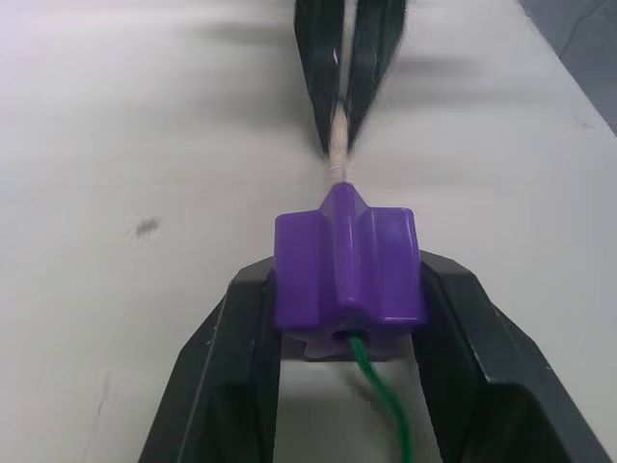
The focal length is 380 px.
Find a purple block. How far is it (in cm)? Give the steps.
Location: (345, 255)
Opposite edges: (345, 183), (351, 331)
Apparent size = sqrt((351 - 345)^2 + (331 - 183)^2) = 148 px
Actual size ≈ 3.1 cm
Distance = focal length * actual size / apparent size = 380 * 3.1 / 148 = 8.0 cm
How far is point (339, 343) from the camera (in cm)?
8.1
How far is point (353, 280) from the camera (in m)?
0.071
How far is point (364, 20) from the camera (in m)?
0.115
